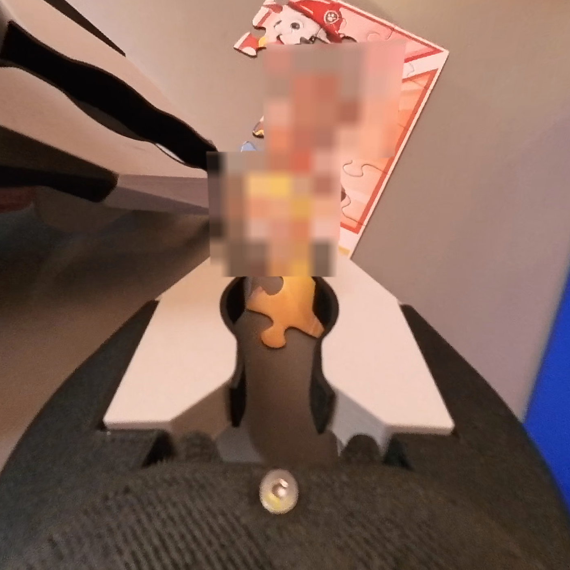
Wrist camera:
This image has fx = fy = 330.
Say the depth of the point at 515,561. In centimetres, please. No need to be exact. It's roughly 5 centimetres from the lens.
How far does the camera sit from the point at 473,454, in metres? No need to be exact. Looks like 0.06 metres.
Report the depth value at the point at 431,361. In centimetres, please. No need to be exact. 8 centimetres or so.
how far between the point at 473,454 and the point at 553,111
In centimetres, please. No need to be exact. Approximately 23 centimetres.
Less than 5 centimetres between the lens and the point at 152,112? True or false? false
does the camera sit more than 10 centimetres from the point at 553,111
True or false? true
